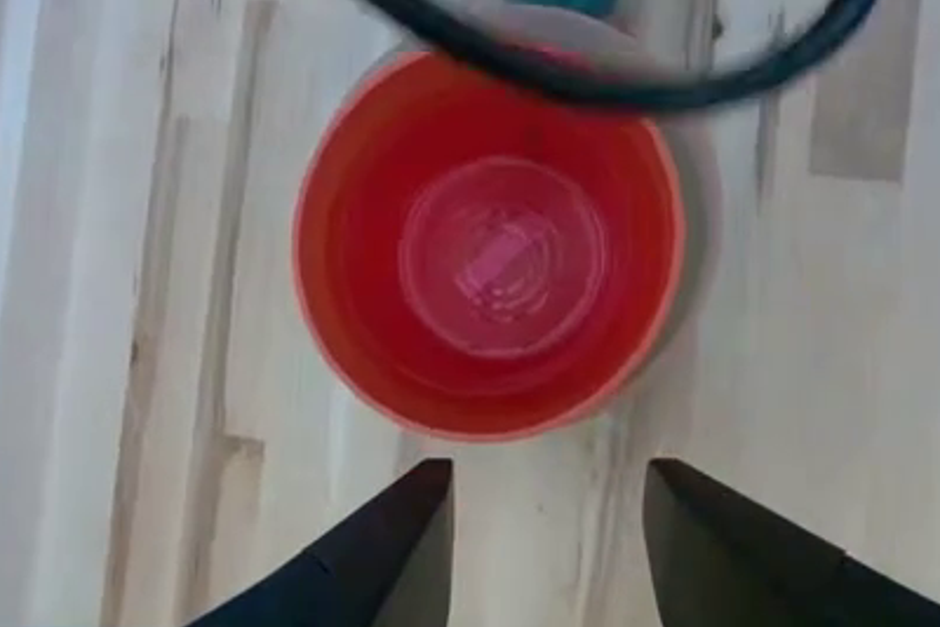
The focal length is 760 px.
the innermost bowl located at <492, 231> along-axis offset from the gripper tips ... 9.7 inches
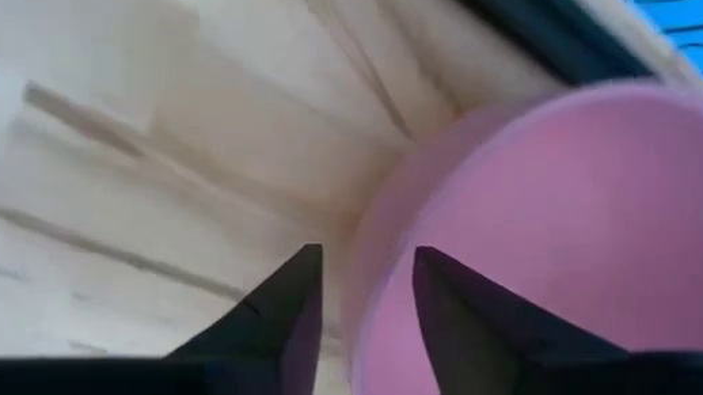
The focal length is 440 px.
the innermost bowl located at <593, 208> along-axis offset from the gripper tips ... 2.6 inches
